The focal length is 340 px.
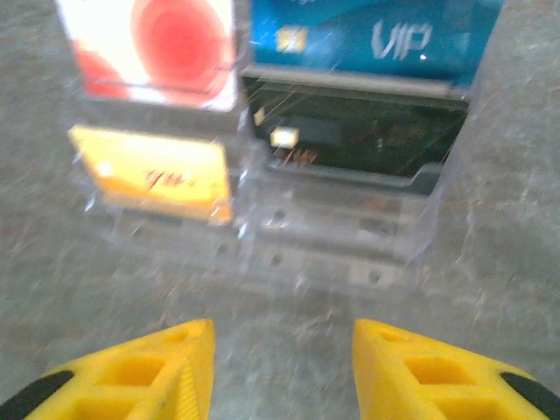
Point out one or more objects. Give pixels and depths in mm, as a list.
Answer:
- black card (351,140): 155 mm
- red-and-white card (149,48): 160 mm
- gold card (149,171): 188 mm
- blue card (367,34): 133 mm

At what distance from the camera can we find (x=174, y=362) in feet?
0.222

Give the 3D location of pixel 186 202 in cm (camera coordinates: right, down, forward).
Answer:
(-5.7, -0.3, 20.0)

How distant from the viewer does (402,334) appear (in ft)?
0.266

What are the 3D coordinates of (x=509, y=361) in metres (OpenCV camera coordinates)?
(0.127, 0.087, 0.190)

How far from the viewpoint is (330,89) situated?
0.140 metres

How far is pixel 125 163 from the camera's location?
0.186 m

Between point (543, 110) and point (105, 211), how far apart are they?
12.18 inches

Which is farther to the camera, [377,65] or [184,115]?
[184,115]

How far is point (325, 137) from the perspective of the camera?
0.158m

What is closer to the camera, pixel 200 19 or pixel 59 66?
pixel 200 19

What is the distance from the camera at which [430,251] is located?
21.1 cm

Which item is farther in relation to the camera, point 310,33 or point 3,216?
point 3,216

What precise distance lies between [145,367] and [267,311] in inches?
5.69

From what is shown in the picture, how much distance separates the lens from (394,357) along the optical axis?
0.069 metres

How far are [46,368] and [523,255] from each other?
0.306 meters

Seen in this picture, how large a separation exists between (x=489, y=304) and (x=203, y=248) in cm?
17.9

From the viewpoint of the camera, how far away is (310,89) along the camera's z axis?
0.143 m
